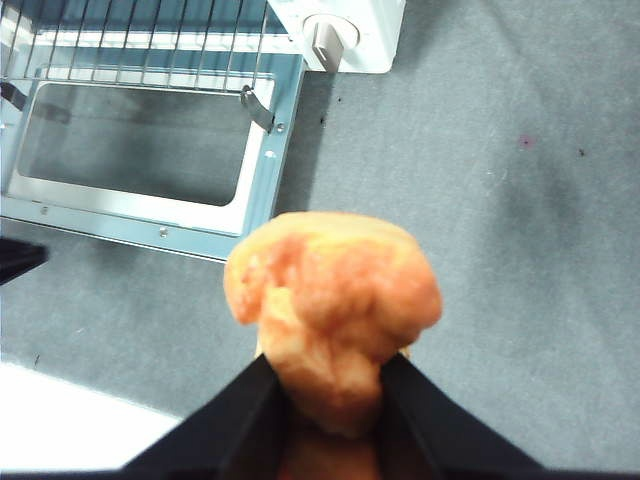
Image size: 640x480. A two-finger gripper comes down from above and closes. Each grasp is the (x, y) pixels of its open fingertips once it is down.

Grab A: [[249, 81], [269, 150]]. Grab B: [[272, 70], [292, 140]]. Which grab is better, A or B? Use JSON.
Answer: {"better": "A", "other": "slips"}

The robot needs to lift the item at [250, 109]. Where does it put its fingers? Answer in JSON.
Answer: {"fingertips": [[243, 113], [282, 114]]}

